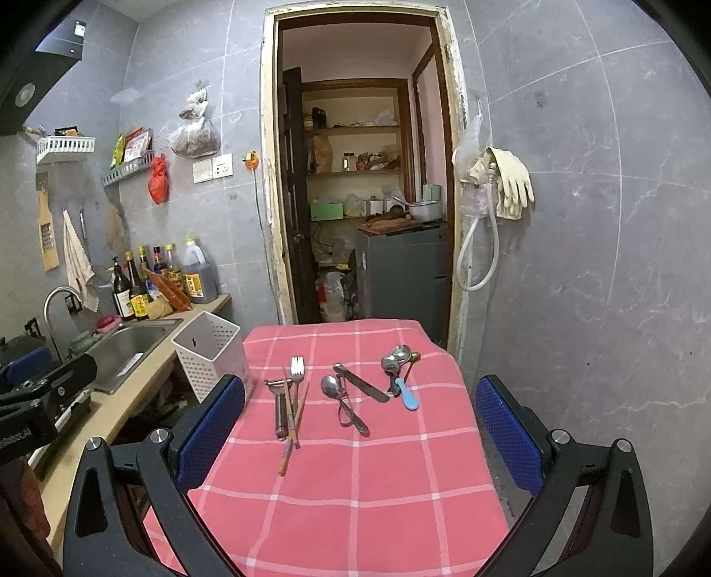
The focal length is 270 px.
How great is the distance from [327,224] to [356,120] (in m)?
0.939

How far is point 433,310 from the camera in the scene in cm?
150.0

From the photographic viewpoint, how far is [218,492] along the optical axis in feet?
0.865

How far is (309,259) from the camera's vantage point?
1.826 metres

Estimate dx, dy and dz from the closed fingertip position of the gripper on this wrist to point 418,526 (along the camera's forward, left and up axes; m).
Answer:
(0.098, -0.069, -0.223)

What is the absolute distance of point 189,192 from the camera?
0.857 m

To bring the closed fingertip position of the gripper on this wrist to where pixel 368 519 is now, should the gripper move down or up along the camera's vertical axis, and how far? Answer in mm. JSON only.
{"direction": "down", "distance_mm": 220}

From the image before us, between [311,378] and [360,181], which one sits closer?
[311,378]

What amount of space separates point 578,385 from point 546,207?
492 millimetres

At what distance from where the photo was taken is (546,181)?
0.577m

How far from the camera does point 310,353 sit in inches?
23.73

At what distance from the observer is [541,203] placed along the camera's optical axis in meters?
0.624

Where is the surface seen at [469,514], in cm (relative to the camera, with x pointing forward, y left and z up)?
(22.9, -13.3, -25.6)

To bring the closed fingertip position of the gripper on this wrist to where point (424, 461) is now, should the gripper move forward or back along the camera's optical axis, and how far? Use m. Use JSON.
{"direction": "forward", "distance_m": 0.191}

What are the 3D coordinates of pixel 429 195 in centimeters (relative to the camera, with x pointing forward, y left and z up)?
(156.9, -45.0, 63.9)

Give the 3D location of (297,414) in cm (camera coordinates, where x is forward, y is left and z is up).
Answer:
(42.7, 10.2, -19.5)

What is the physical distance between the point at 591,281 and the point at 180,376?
142.7cm

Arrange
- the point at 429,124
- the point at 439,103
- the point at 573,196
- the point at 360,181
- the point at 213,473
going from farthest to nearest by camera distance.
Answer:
the point at 360,181 > the point at 429,124 > the point at 439,103 > the point at 573,196 > the point at 213,473

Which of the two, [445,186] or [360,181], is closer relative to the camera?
[445,186]

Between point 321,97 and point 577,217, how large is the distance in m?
2.162

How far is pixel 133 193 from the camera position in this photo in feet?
2.705

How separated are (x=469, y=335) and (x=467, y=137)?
81.2 cm

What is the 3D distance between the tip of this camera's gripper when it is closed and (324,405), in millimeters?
363

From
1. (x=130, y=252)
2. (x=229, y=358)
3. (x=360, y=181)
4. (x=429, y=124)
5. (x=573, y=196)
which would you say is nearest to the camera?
(x=229, y=358)

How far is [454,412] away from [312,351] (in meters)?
0.341

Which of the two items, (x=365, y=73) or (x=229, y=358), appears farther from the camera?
(x=365, y=73)

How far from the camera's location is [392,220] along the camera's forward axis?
4.915 feet
